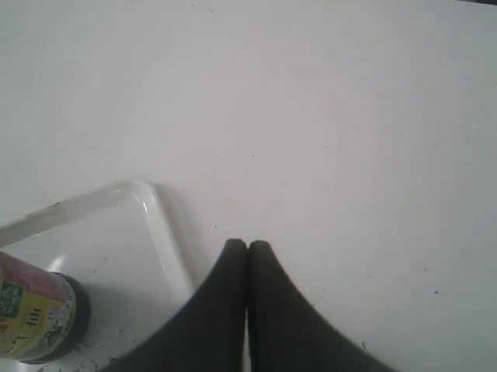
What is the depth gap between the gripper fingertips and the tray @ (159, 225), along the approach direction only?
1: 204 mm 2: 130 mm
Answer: 1
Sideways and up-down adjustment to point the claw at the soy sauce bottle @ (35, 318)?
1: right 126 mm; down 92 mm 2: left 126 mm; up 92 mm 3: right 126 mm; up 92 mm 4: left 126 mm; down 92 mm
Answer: 4
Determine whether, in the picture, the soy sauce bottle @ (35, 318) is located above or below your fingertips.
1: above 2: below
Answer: 2
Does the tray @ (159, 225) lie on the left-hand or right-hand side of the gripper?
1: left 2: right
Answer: 1
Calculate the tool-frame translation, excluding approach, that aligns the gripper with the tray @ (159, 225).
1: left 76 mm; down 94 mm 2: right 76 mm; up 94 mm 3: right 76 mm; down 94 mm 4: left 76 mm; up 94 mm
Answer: 1
